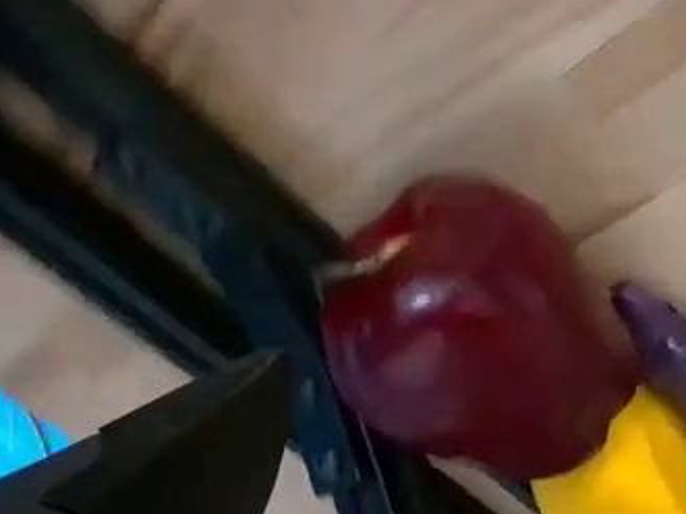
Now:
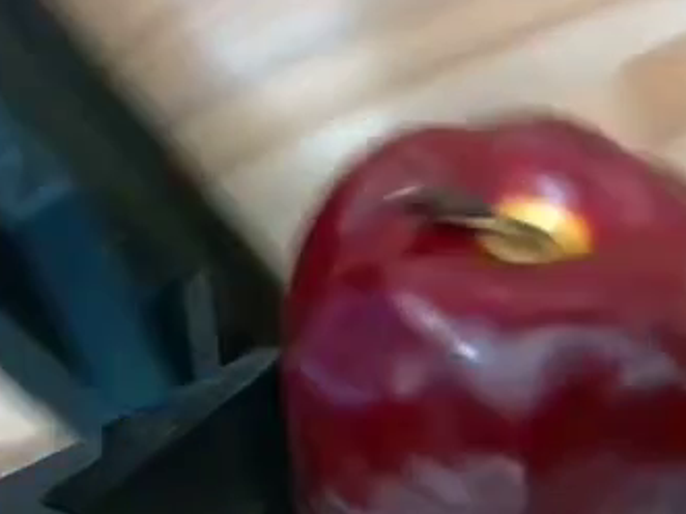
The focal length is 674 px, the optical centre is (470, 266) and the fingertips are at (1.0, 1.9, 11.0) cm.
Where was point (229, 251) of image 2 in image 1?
[329, 250]
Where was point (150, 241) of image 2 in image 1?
[281, 251]
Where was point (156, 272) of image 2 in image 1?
[288, 270]
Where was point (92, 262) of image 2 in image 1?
[251, 274]
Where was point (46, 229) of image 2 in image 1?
[217, 253]
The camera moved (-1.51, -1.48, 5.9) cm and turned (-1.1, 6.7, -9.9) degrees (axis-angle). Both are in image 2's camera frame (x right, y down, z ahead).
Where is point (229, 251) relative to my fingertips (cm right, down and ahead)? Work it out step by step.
Match in image 1: (329, 250)
Lens distortion: small
Without the rotation = (329, 250) rotated by (1.1, -6.7, 9.9) degrees = (251, 205)
Shift in y = 205 − 251 = -46 px
Pixels from centre = 205 − 266 = -61 px
Depth = (focal length × move down − pixels from centre × move ahead) ÷ shift = (674 × (-1.48) − (-61) × 5.9) ÷ (-46) = (-997.52 − (-359.9)) ÷ (-46) = -637.62 ÷ (-46) = 13.9 cm
Right of the camera = (x − centre x) × depth ÷ focal length = (229 − 470) × 13.9 ÷ 674 = -5.0 cm
Down from the camera = (y − centre y) × depth ÷ focal length = (251 − 266) × 13.9 ÷ 674 = -0.3 cm
Offset = (right, down, depth) − fingertips = (-5.0, -0.3, 13.9) − (1.0, 1.9, 11.0) = (-6.0, -2.2, 2.9) cm
Between the fingers? no
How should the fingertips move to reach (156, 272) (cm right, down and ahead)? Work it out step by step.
Match in image 1: (288, 270)
Lens distortion: small
Without the rotation = (288, 270) rotated by (1.1, -6.7, 9.9) degrees = (204, 217)
Shift in y = 217 − 272 = -55 px
Pixels from centre = 217 − 266 = -49 px
Depth = (focal length × move down − pixels from centre × move ahead) ÷ shift = (674 × (-1.48) − (-49) × 5.9) ÷ (-55) = (-997.52 − (-289.1)) ÷ (-55) = -708.42 ÷ (-55) = 12.9 cm
Right of the camera = (x − centre x) × depth ÷ focal length = (156 − 470) × 12.9 ÷ 674 = -6.0 cm
Down from the camera = (y − centre y) × depth ÷ focal length = (272 − 266) × 12.9 ÷ 674 = 0.1 cm
Offset = (right, down, depth) − fingertips = (-6.0, 0.1, 12.9) − (1.0, 1.9, 11.0) = (-7.0, -1.8, 1.9) cm
Between the fingers? no
